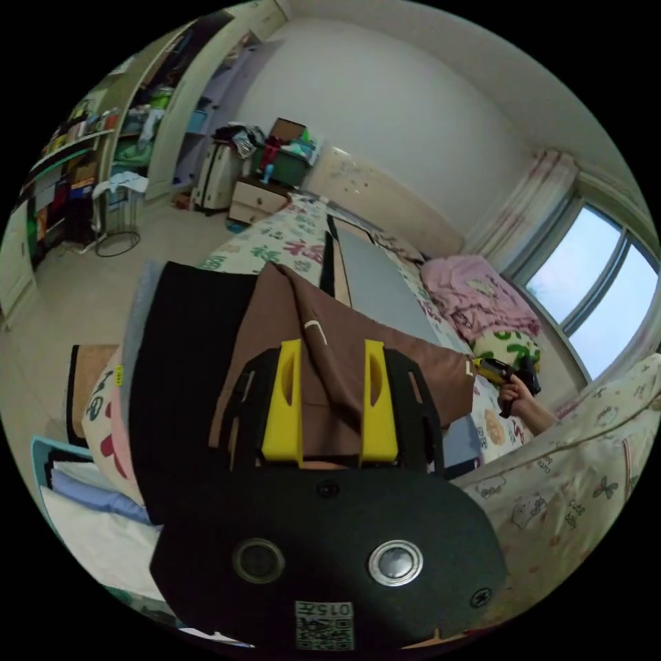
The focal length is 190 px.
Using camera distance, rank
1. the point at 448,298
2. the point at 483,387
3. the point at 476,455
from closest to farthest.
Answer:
1. the point at 476,455
2. the point at 483,387
3. the point at 448,298

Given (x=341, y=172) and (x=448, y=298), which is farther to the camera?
(x=341, y=172)

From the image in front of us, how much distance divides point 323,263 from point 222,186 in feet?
7.662

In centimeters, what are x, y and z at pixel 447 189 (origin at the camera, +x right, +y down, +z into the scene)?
(184.2, -235.7, 223.1)

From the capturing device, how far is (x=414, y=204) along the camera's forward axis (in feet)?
7.994

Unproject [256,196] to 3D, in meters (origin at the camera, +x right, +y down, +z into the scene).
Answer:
(-0.884, -1.636, 1.807)

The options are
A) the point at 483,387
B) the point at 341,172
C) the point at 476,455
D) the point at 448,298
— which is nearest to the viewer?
the point at 476,455

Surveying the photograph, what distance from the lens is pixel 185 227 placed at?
172.0cm

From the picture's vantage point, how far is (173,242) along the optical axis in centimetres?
148.0

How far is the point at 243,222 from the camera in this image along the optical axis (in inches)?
80.23

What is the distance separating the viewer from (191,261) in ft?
4.762

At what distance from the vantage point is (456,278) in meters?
1.644

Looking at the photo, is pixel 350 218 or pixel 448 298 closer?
pixel 448 298

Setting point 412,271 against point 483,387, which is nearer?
point 483,387

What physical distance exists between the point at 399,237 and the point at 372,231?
0.410m

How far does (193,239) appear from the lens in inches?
65.31

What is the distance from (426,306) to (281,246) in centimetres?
111.8

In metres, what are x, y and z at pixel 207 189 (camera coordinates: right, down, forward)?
(-1.667, -1.966, 1.804)

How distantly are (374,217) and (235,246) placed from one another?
8.239 feet

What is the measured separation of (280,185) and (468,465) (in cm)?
303.0

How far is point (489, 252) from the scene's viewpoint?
205.9 cm

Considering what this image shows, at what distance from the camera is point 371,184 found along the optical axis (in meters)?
2.261

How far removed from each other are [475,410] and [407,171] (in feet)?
10.396
